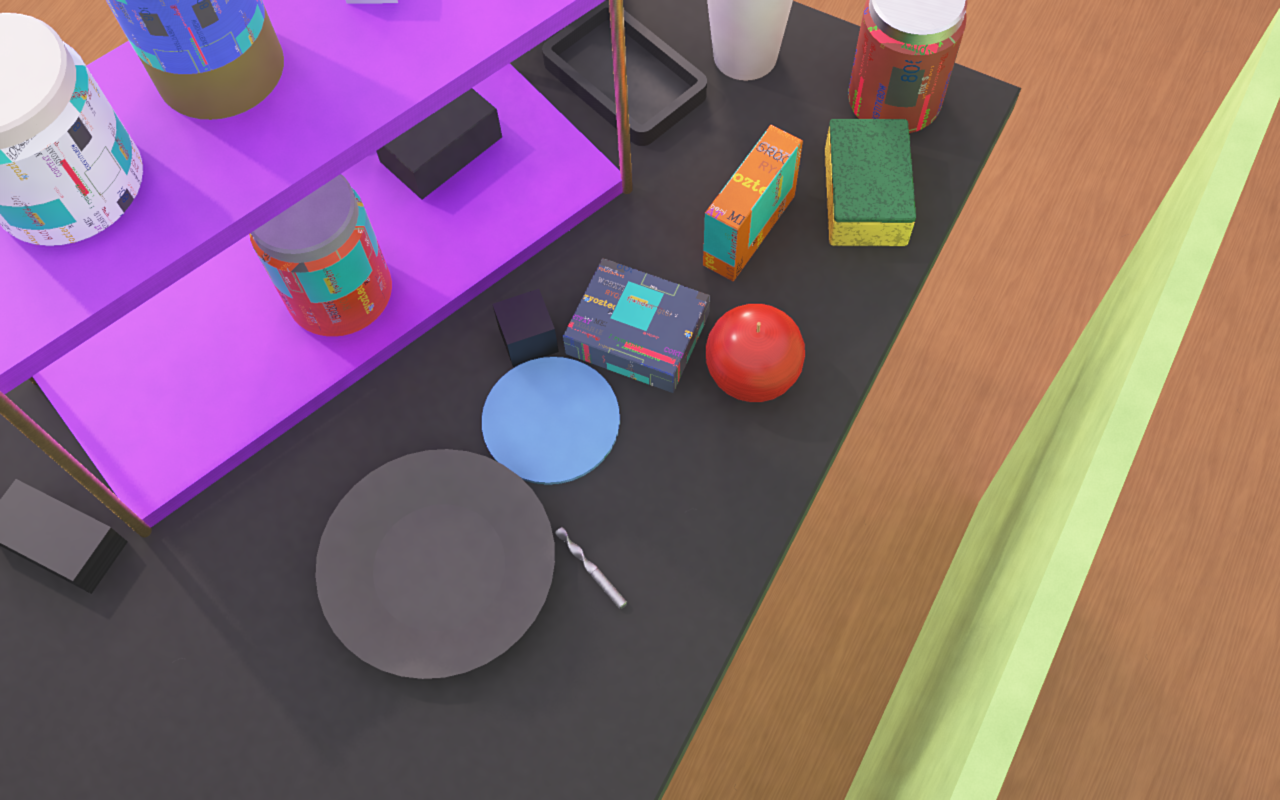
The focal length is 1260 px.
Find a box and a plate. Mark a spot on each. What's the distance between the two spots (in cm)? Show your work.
Box: at (751, 202), depth ~ 88.3 cm
Plate: at (435, 563), depth ~ 84.5 cm
Gap across the image ~ 32.7 cm
Depth gap = 88.3 - 84.5 = 3.8 cm
Total distance = sqrt(gap across the image**2 + depth gap**2) = sqrt(32.7**2 + 3.8**2) = 32.9 cm
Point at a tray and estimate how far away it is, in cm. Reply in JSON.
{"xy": [649, 69], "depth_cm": 102.2}
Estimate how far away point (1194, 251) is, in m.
0.760
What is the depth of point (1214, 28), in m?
2.023
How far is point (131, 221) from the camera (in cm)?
70.3
